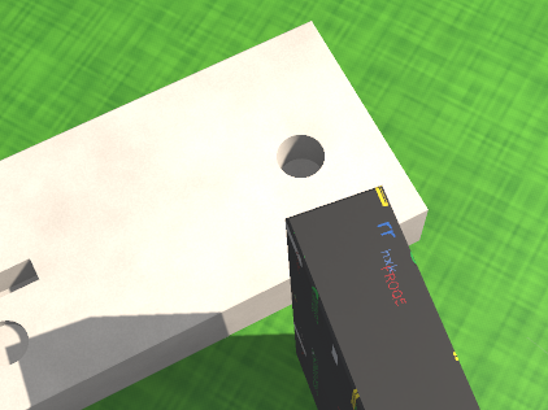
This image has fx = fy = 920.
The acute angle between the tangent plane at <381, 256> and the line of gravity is 90 deg.
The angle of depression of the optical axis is 66 deg.
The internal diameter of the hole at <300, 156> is 2cm.
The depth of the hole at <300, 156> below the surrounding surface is 2cm.
